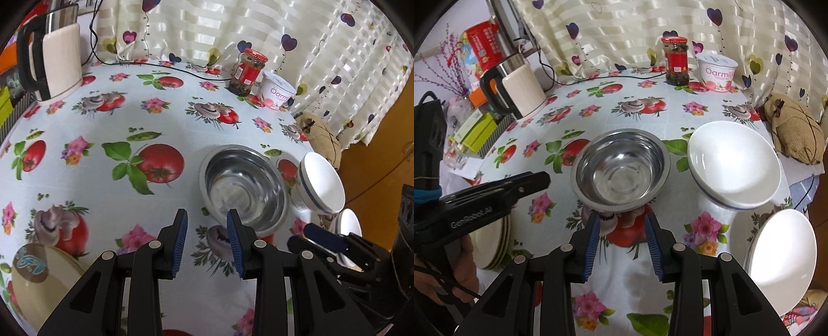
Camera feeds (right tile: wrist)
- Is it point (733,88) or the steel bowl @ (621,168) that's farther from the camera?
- That would be point (733,88).
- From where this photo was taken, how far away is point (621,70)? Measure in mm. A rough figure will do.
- Estimated at 481 mm.
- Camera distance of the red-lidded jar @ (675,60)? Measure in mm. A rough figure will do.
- 291 mm or so.
